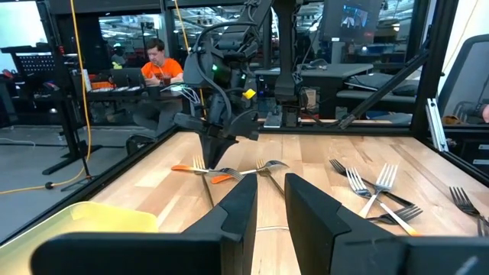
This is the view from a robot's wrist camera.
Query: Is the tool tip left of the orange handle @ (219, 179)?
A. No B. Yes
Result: A
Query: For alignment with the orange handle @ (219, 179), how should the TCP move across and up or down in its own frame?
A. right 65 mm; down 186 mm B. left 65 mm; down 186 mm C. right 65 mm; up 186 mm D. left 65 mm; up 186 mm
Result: B
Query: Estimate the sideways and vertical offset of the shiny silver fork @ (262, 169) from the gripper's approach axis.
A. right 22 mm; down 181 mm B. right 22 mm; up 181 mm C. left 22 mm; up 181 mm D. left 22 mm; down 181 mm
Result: A
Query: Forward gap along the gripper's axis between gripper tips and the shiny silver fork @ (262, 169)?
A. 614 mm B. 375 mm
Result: B
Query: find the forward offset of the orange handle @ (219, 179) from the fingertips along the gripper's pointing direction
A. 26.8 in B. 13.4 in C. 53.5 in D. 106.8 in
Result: B
